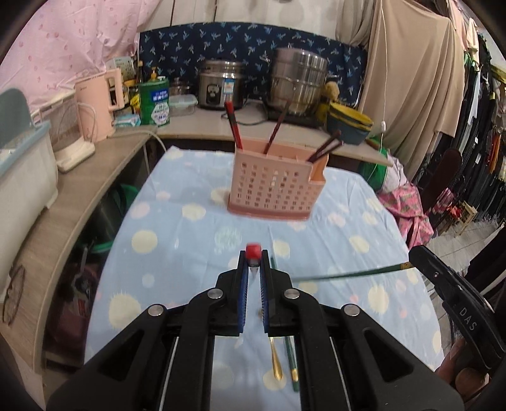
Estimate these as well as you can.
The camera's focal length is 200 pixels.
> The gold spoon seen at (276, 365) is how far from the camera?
Approximately 20.2 cm.
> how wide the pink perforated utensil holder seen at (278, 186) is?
Approximately 18.0 cm.
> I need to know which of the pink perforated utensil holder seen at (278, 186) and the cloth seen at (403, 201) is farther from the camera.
The cloth.
